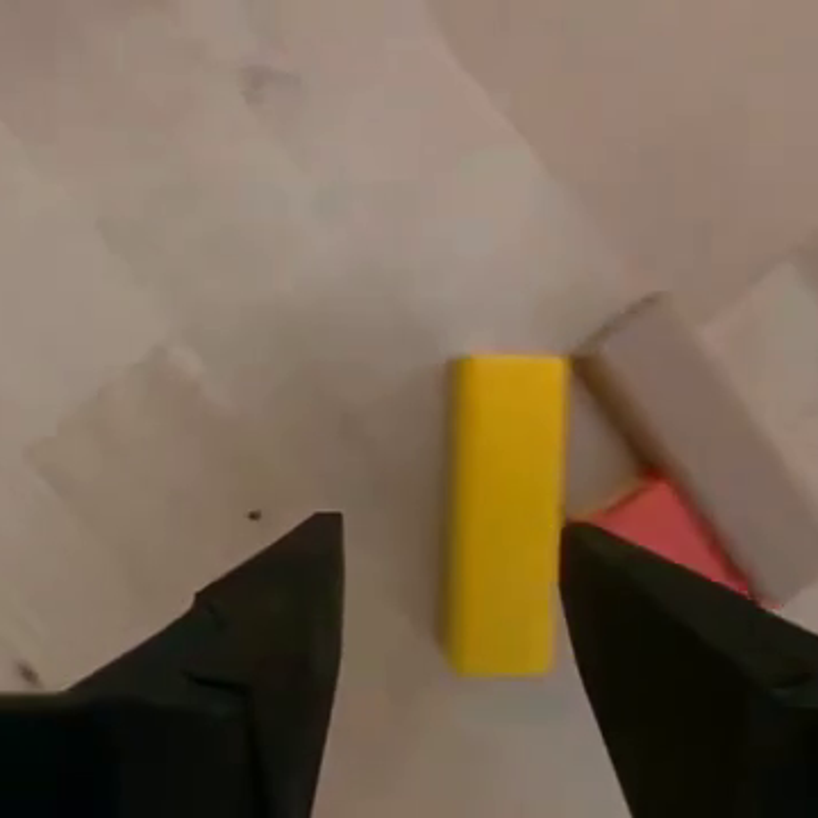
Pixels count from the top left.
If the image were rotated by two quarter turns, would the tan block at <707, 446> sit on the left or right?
Left
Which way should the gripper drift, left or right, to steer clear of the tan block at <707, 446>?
Left
